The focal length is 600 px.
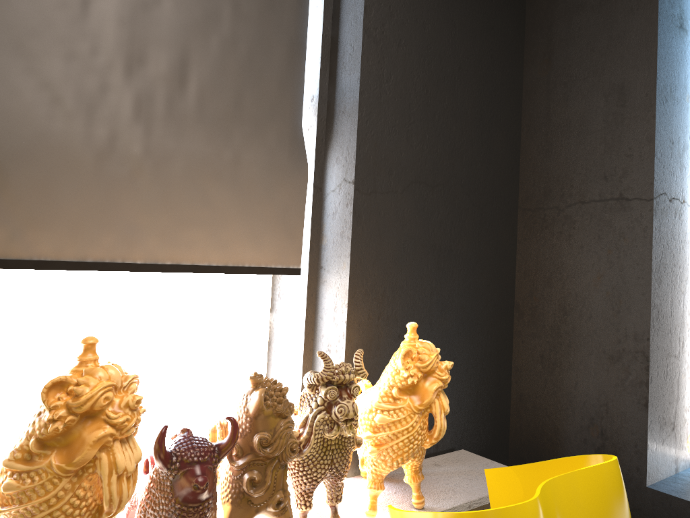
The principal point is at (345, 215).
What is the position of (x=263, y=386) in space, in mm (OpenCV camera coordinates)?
(-227, 477, 1663)

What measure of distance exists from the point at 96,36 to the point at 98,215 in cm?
60

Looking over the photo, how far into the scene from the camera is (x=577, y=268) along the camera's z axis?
2.81 m

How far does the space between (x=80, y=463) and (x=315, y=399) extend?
0.72 metres

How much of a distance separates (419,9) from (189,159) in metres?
1.24

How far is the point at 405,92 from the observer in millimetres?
2591

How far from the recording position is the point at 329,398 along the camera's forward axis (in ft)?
5.84

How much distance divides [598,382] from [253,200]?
1.74 m

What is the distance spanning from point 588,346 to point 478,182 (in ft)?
2.98

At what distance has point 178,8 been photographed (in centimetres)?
218

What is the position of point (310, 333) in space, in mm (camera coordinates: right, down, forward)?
(-147, 498, 2525)

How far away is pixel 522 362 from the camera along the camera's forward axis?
9.85 ft

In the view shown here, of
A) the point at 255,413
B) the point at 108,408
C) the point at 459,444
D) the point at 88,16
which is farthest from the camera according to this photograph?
the point at 459,444

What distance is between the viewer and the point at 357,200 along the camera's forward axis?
2.41 meters

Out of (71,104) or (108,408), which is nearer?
(108,408)

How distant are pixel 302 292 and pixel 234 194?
532 mm

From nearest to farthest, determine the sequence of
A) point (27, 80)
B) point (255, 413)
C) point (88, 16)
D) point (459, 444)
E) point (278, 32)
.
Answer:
point (255, 413) → point (27, 80) → point (88, 16) → point (278, 32) → point (459, 444)

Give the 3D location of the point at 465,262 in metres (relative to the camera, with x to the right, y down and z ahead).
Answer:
(0.57, 0.22, 2.83)

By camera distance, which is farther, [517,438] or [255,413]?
[517,438]

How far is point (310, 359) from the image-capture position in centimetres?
252

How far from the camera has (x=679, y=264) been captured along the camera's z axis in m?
2.72

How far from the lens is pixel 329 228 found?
251 cm
